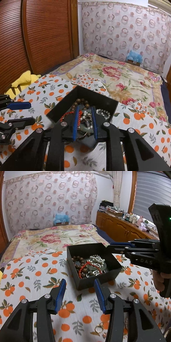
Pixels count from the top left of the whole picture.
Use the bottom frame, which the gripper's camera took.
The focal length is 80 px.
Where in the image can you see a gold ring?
(99, 326)

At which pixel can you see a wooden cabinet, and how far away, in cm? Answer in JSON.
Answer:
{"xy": [120, 227], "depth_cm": 147.6}

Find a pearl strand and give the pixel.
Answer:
(97, 258)

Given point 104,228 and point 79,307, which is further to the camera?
point 104,228

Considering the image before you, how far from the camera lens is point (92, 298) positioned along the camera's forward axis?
0.186 m

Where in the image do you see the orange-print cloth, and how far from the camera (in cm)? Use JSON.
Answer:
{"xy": [34, 271], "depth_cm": 22.1}

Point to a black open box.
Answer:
(98, 276)

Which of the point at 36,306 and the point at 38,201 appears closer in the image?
the point at 36,306

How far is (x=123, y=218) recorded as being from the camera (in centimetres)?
152.4

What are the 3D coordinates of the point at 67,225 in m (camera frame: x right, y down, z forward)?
(-0.302, -0.533, 1.290)

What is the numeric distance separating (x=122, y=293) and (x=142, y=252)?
0.500 ft

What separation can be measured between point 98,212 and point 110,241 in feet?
4.554

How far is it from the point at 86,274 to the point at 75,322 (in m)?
0.131

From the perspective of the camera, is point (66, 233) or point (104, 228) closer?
point (66, 233)

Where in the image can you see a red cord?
(83, 269)

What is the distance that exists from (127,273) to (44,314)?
0.292m

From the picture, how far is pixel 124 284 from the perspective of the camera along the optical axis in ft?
0.760

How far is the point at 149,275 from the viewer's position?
0.890 feet

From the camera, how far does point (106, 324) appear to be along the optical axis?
0.135m

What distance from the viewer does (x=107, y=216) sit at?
174.9 cm

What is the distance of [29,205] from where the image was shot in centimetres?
124.0

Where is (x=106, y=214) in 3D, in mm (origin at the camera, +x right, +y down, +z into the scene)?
(526, -1018, 1747)

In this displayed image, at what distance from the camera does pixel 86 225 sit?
141.1 centimetres
